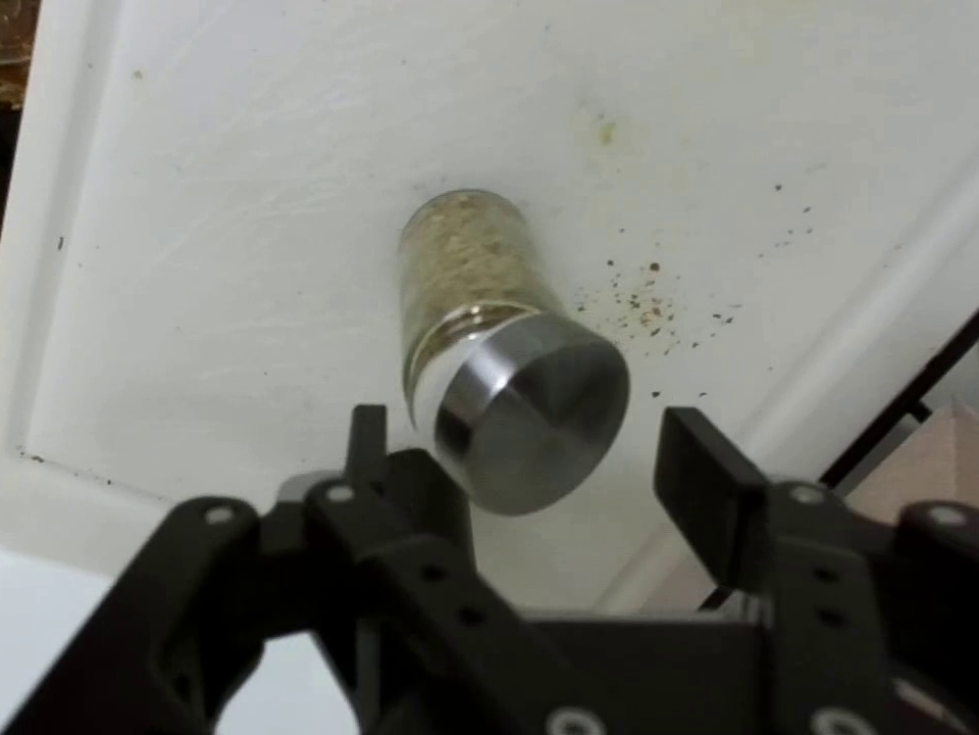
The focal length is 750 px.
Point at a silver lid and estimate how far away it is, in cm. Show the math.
Position in the image: (534, 401)
Edges: (472, 496), (588, 330)
Size in pixels = sqrt((588 - 472)**2 + (496 - 330)**2) = 203 px
Physical size ~ 4.2 cm
Distance from the camera = focal length * physical size / size in pixels = 750 * 4.2 / 203 = 15.5 cm
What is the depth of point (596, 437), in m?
0.160
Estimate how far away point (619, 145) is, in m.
0.222
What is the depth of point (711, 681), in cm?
8.6
